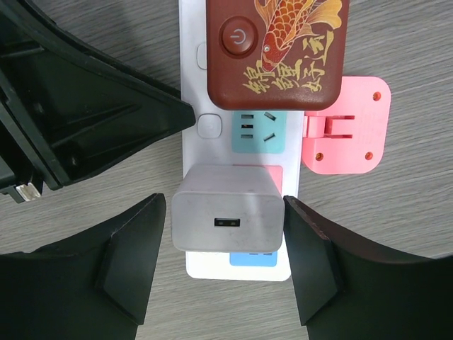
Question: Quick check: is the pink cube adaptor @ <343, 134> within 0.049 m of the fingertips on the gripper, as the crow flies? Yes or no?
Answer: no

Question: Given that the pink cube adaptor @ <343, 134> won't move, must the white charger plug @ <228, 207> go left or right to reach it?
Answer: right

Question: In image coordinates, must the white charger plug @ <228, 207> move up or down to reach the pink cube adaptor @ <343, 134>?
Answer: up

